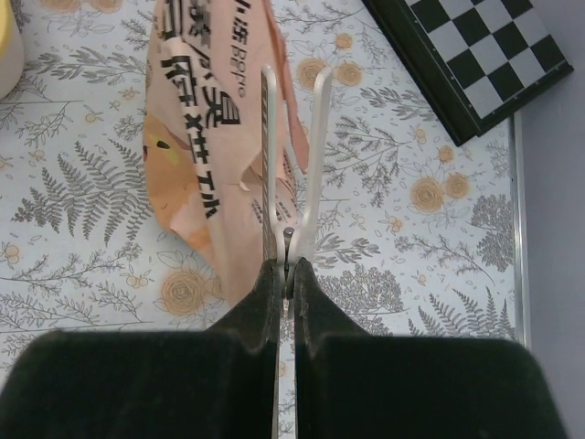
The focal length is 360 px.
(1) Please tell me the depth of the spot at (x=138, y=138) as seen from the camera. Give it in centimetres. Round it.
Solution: 35 centimetres
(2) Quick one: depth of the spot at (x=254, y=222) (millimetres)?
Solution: 230 millimetres
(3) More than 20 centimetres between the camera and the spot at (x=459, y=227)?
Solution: yes
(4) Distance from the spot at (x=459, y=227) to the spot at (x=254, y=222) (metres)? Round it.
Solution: 0.28 metres
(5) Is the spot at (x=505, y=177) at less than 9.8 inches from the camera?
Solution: no
